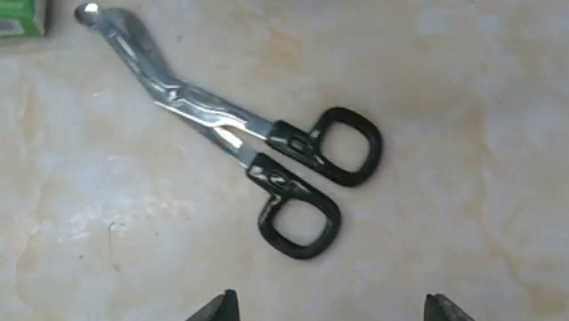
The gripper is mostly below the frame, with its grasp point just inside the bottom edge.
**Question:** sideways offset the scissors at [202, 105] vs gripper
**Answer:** 5.8 centimeters to the left

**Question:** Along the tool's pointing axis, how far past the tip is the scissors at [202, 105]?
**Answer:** 12.3 centimeters

